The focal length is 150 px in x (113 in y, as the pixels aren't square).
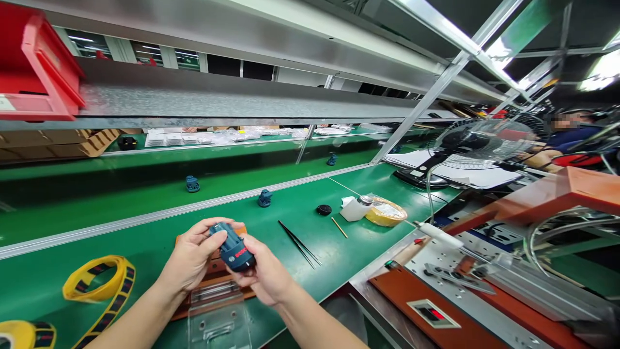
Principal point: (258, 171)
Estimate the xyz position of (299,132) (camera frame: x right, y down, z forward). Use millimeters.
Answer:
(381, -488, 1441)

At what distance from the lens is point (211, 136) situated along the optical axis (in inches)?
43.69

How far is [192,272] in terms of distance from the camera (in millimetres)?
206

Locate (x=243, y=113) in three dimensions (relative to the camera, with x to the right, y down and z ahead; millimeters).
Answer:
(-44, -218, 438)

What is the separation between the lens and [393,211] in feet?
1.758

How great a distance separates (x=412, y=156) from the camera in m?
1.110

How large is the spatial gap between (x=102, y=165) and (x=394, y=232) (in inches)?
56.38

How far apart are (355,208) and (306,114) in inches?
17.86

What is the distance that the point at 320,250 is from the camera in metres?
0.429

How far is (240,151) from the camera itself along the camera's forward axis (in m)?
1.759

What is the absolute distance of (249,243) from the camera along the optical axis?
0.727 feet

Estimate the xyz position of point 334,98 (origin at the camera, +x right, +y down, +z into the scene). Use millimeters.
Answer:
(354, -452, 717)

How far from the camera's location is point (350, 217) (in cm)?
52.5

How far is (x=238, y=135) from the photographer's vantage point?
1.217m

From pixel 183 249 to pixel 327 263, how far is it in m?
0.376
